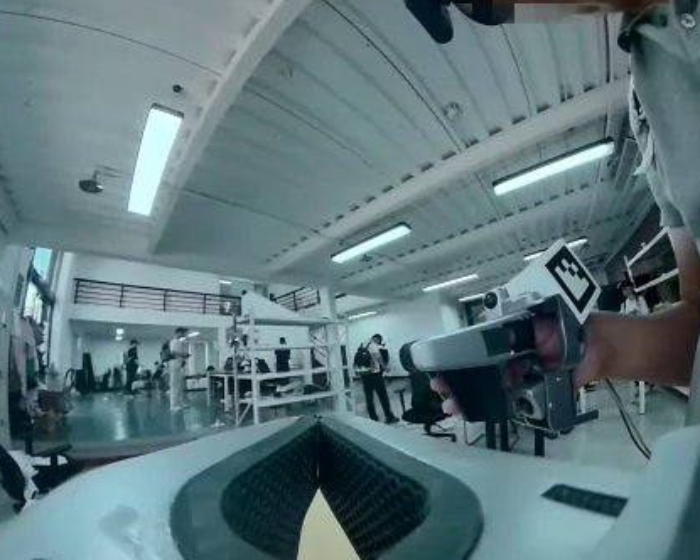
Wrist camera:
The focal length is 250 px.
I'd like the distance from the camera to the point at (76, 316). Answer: 396.0 centimeters.
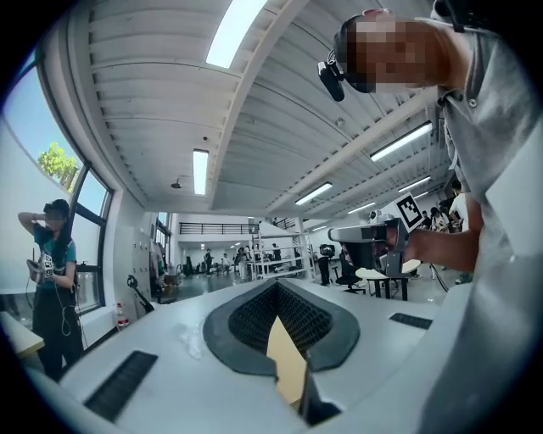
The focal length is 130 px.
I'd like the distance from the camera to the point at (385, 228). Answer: 19.3 centimeters.
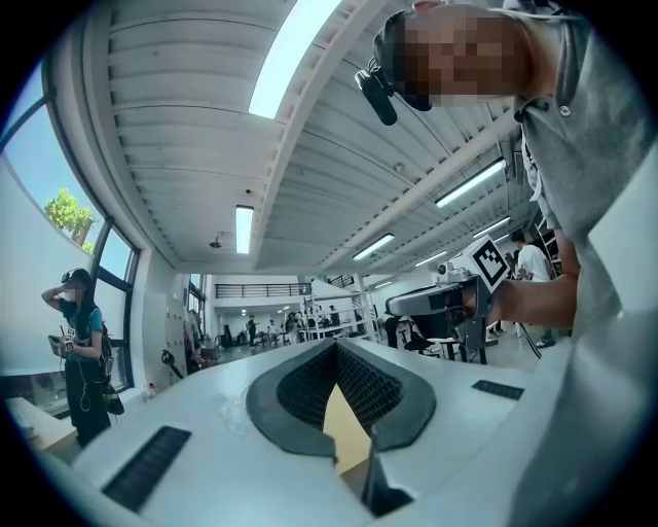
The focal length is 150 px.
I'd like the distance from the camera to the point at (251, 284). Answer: 580.9 centimeters.
